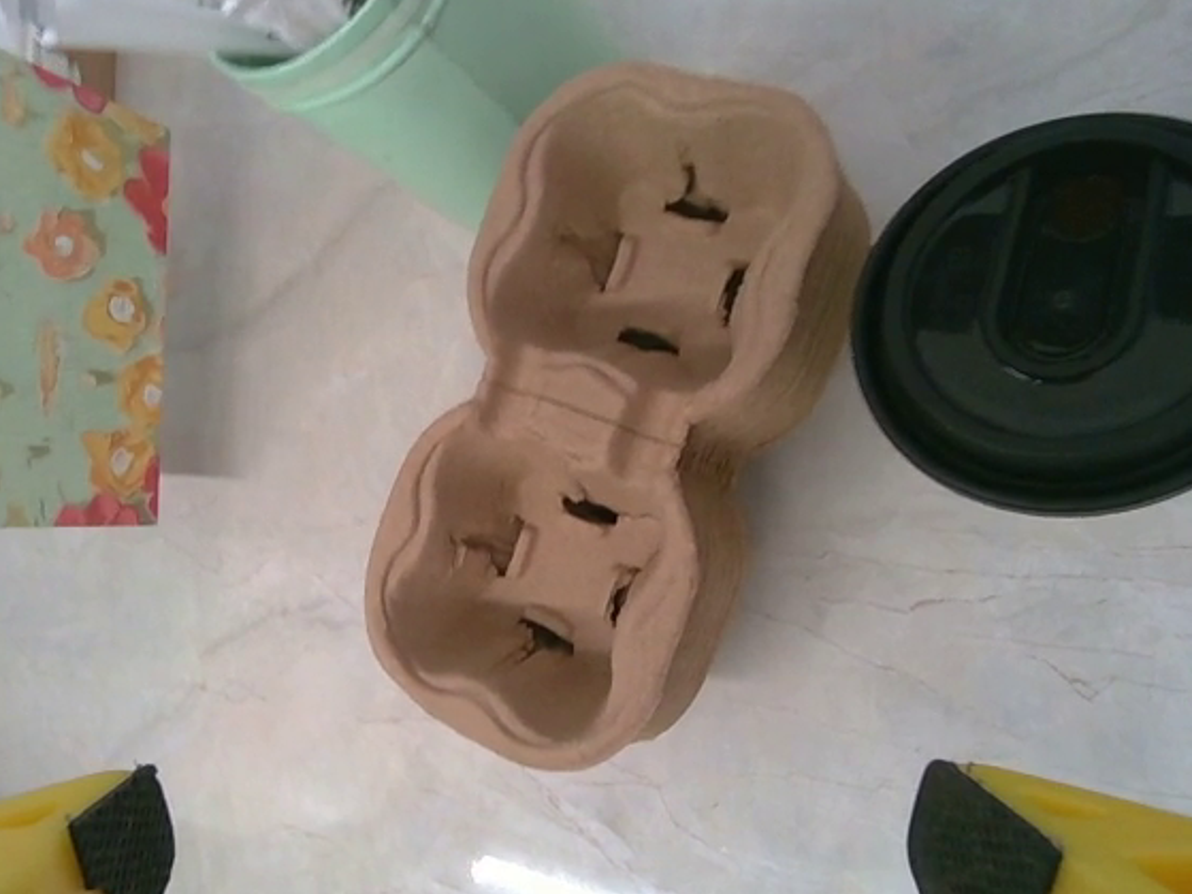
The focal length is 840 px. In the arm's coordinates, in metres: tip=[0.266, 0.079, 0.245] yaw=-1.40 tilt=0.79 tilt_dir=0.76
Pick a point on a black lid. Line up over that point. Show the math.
Black lid: pixel (1035, 338)
Spot straight below the gripper: (865, 692)
Gap right in the image ≈ 0.058 m
Gap up in the image ≈ 0.080 m
Image right, in the arm's axes = (cos(yaw), sin(yaw)) = (cos(-1.40), sin(-1.40)) = (0.170, -0.985)
Image up, in the arm's axes = (-sin(yaw), cos(yaw)) = (0.985, 0.170)
Move = gap right * image right + gap up * image up = 0.058 * (0.170, -0.985) + 0.080 * (0.985, 0.170) = (0.089, -0.044) m
Goal = tip + move = (0.266, 0.079) + (0.089, -0.044) = (0.355, 0.035) m
Length of the move = sqrt(0.089^2 + (-0.044)^2) = 0.099 m
Already lined up (within 0.02 m)? 0.099 >= 0.02, so no
